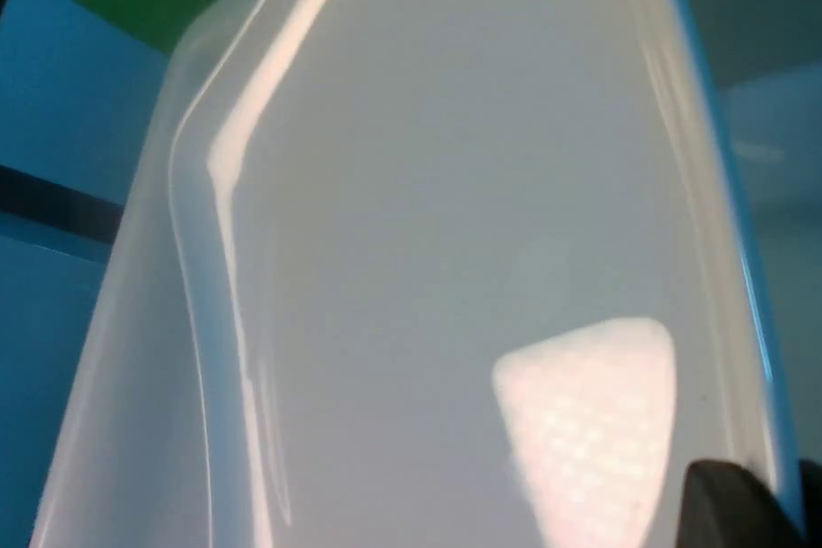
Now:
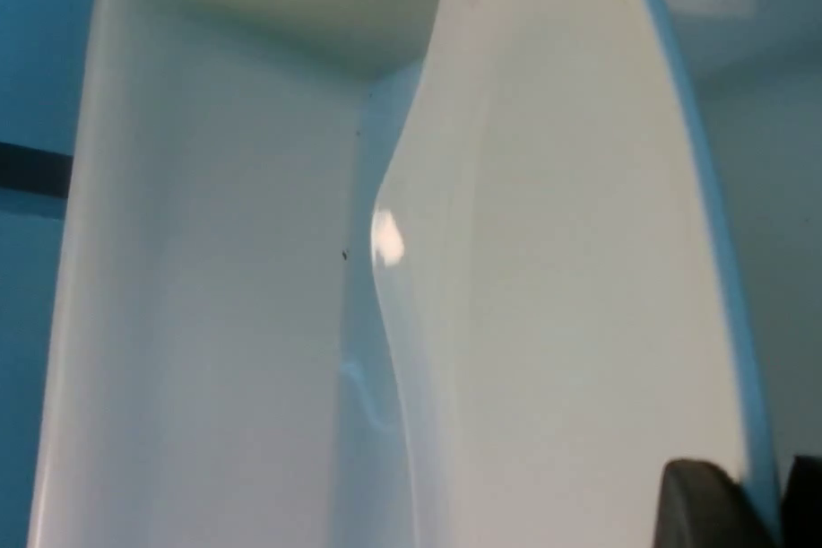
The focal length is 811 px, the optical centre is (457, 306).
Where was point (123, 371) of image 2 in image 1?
[134, 420]
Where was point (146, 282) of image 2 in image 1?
[171, 336]
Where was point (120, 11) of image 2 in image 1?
[191, 78]
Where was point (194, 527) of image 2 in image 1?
out of view
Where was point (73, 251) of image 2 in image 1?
[107, 296]
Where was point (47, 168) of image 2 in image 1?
[70, 205]
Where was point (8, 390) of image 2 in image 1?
out of view
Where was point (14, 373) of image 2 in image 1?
out of view
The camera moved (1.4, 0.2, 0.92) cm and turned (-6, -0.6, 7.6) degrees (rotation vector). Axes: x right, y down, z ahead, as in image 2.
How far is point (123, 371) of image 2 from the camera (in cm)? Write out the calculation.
Same point in image 1: (134, 420)
Lens distortion: small
Without the rotation = (134, 420) rotated by (6, 0.6, -7.6) degrees = (160, 375)
Shift in x = 160 − 123 = 37 px
Pixels from centre = 160 − 457 = -297 px
Depth = (focal length × move right − pixels from centre × move ahead) / shift = (811 × 1.4 − (-297) × 0.92) / 37 = (1135.4 − (-273.24)) / 37 = 1408.64 / 37 = 38.1 cm
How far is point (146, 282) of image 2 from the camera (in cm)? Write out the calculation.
Same point in image 1: (171, 336)
Lens distortion: small
Without the rotation = (171, 336) rotated by (6, 0.6, -7.6) degrees = (182, 288)
Shift in x = 182 − 146 = 36 px
Pixels from centre = 182 − 457 = -275 px
Depth = (focal length × move right − pixels from centre × move ahead) / shift = (811 × 1.4 − (-275) × 0.92) / 36 = (1135.4 − (-253)) / 36 = 1388.4 / 36 = 38.6 cm
